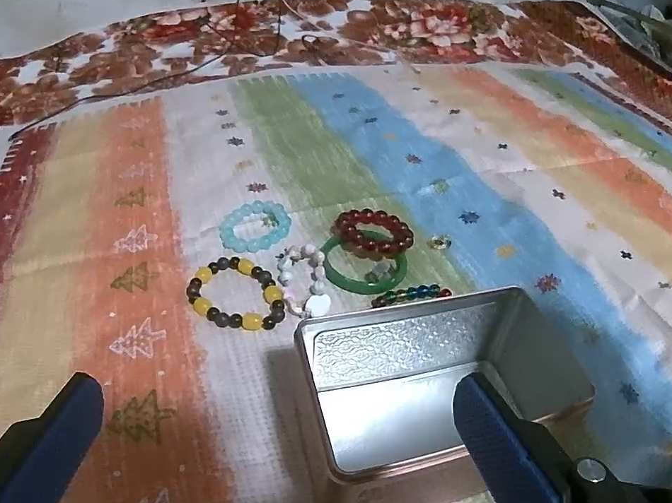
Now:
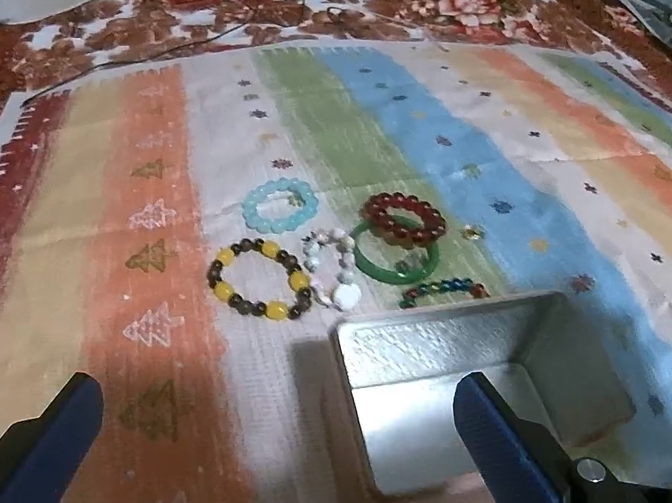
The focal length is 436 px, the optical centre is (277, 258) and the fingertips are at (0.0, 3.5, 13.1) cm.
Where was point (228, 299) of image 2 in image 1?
[206, 313]
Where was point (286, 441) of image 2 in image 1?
[263, 441]
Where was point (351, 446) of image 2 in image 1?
[318, 441]
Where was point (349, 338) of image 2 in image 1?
[313, 340]
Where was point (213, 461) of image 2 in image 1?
[194, 460]
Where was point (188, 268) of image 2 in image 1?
[169, 287]
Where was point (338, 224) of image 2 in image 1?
[310, 241]
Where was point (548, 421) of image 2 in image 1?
[519, 412]
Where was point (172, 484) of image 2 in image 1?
[156, 483]
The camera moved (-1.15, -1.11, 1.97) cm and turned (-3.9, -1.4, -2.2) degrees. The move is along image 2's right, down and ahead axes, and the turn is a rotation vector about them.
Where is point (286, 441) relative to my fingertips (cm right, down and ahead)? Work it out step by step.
Same point in image 1: (263, 441)
Lens distortion: small
Corrected for the turn = (263, 441) rotated by (3.9, 1.4, 2.2) degrees = (268, 406)
Shift in y = 406 - 441 = -35 px
Pixels from centre = 406 - 258 = 148 px
Depth = (focal length · move down - pixels from centre · move ahead) / shift = (436 · (-1.11) - 148 · 1.97) / (-35) = (-483.96 - 291.56) / (-35) = -775.52 / (-35) = 22.2 cm
Right of the camera ≈ 0.5 cm
Down from the camera ≈ 9.9 cm
Offset = (right, down, depth) - fingertips = (0.5, 9.9, 22.2) - (0.0, 3.5, 13.1) = (0.5, 6.4, 9.1) cm
If I closed now, would that point be between the fingertips? no
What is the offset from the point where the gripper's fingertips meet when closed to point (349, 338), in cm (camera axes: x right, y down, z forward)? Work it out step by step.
Same point in image 1: (313, 340)
Lens distortion: small
Corrected for the turn = (313, 340) rotated by (3.9, 1.4, 2.2) degrees = (321, 311)
Shift in x = 321 - 349 = -28 px
Pixels from centre = 321 - 277 = 44 px
Depth = (focal length · move right - pixels from centre · move ahead) / shift = (436 · (-1.15) - 44 · 1.97) / (-28) = (-501.4 - 86.68) / (-28) = -588.08 / (-28) = 21.0 cm
Right of the camera = (x - centre x) · depth / focal length = (349 - 277) · 21.0 / 436 = 3.5 cm
Down from the camera = (y - centre y) · depth / focal length = (338 - 258) · 21.0 / 436 = 3.9 cm
Offset = (right, down, depth) - fingertips = (3.5, 3.9, 21.0) - (0.0, 3.5, 13.1) = (3.5, 0.4, 7.9) cm
If I closed now, would that point be between the fingertips? no
